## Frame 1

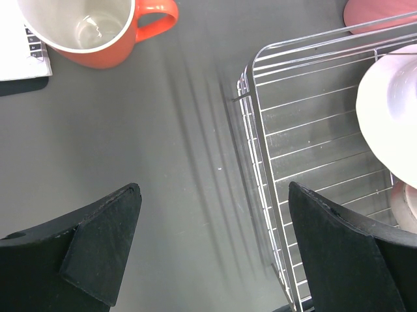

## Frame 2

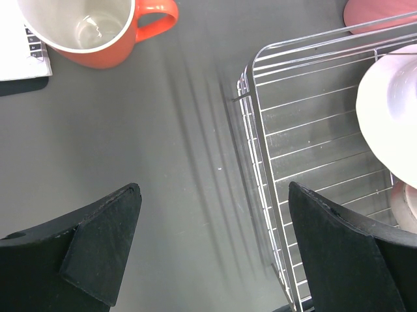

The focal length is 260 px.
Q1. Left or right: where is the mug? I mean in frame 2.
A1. left

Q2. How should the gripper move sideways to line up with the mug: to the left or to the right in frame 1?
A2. left

